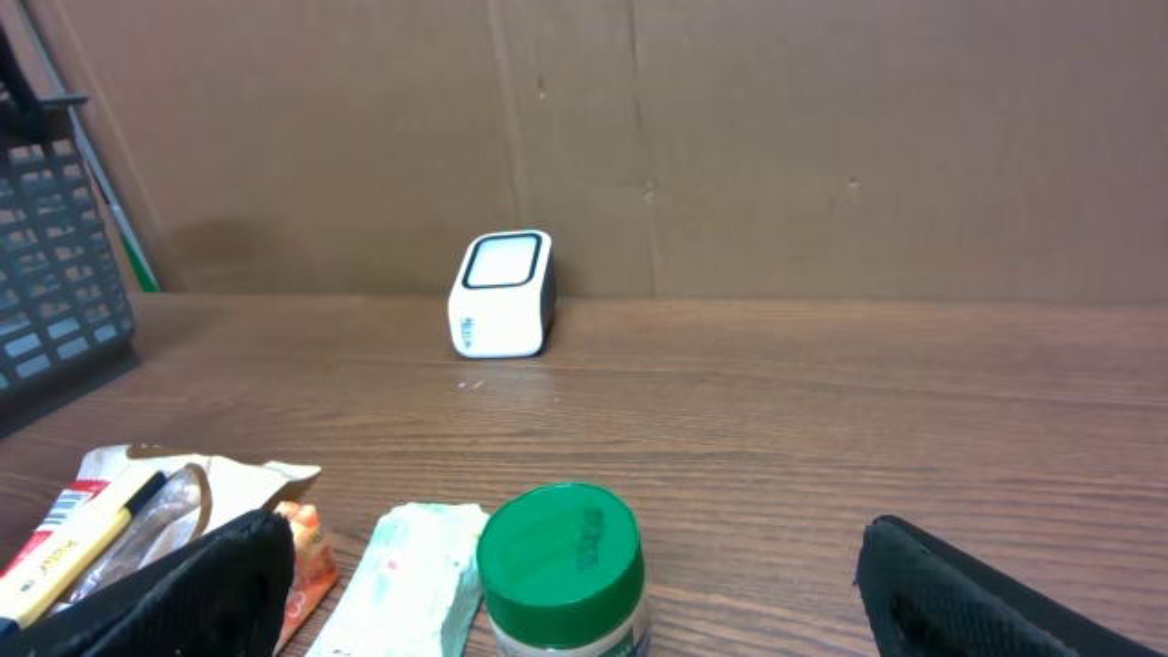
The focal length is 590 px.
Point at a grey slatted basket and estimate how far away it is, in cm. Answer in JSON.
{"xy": [66, 320], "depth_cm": 58.0}
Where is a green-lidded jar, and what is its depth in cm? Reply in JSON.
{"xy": [561, 559], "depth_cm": 22.6}
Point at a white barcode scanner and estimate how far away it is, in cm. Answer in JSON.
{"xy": [500, 309], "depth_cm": 54.3}
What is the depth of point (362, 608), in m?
0.289
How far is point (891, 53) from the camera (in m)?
0.484
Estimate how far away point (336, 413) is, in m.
0.511
